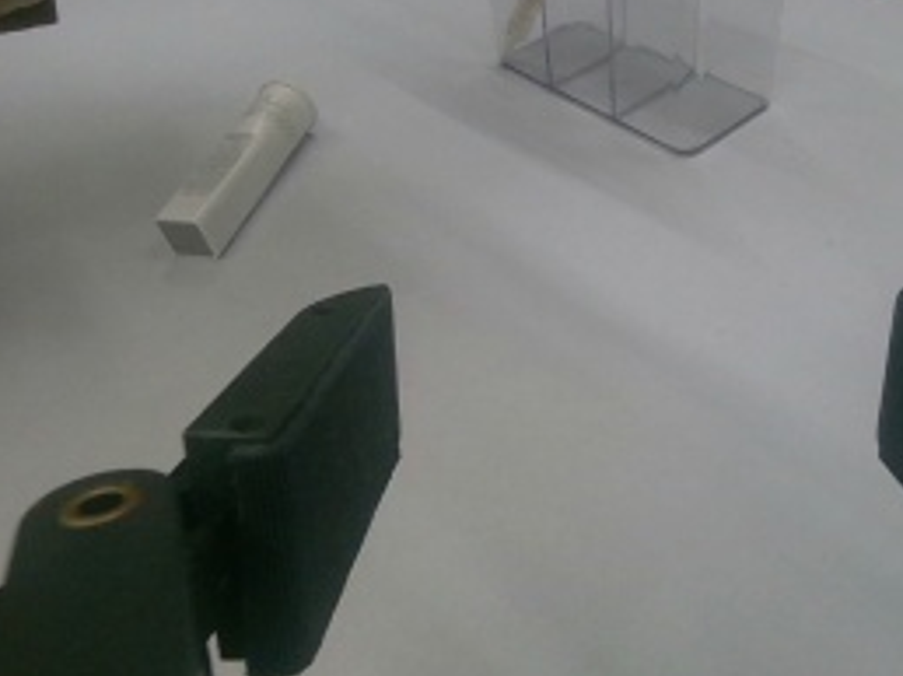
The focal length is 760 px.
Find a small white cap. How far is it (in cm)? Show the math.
Position in the image: (239, 169)
Edges: (215, 154), (265, 192)
Span in the image = √((265 - 215)² + (192 - 154)²) = 63 px
Actual span ≈ 2.3 cm
Depth = focal length · actual span / span in the image = 760 · 2.3 / 63 = 27.7 cm
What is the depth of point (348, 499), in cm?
7.9
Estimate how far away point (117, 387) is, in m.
0.244
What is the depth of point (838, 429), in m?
0.216
